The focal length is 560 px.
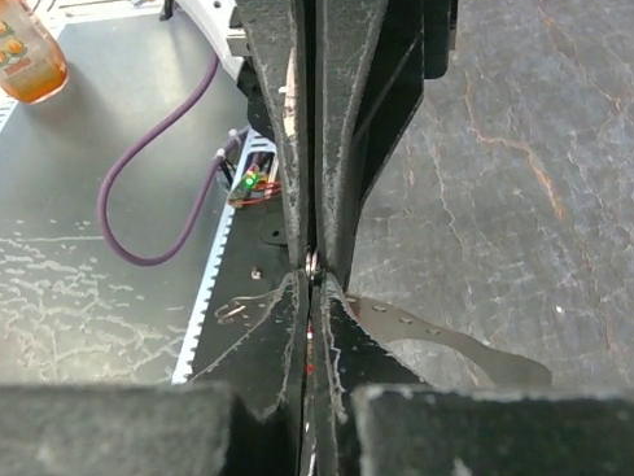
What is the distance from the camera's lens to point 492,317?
0.417 m

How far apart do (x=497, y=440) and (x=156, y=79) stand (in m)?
0.692

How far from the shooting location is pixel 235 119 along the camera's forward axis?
592 millimetres

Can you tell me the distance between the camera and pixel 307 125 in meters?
0.146

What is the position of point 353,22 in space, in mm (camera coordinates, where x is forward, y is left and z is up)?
(133, -9, 52)

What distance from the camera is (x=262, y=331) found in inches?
3.99

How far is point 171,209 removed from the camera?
0.548 m

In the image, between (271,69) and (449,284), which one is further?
(449,284)

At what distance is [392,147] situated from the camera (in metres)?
0.182

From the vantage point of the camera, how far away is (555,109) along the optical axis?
0.501 metres

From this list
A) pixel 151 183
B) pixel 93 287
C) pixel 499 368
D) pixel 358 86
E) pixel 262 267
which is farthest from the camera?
pixel 151 183

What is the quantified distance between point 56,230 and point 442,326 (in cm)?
39.7

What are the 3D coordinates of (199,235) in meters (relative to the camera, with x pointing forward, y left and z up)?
(0.522, 0.110, 0.003)

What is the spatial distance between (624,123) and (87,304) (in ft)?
1.643

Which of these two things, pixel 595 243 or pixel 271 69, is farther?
pixel 595 243

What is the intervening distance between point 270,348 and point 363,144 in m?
0.087

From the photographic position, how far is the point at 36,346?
50.1cm

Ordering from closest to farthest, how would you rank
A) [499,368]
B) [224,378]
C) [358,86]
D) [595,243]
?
[224,378] → [358,86] → [499,368] → [595,243]

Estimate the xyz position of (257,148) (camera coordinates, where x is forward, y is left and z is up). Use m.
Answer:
(0.564, 0.060, 0.090)

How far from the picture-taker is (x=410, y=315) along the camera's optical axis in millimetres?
434

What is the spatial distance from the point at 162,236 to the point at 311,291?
0.430 m

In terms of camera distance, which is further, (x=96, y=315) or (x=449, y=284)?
(x=96, y=315)

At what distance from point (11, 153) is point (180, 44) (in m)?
0.240
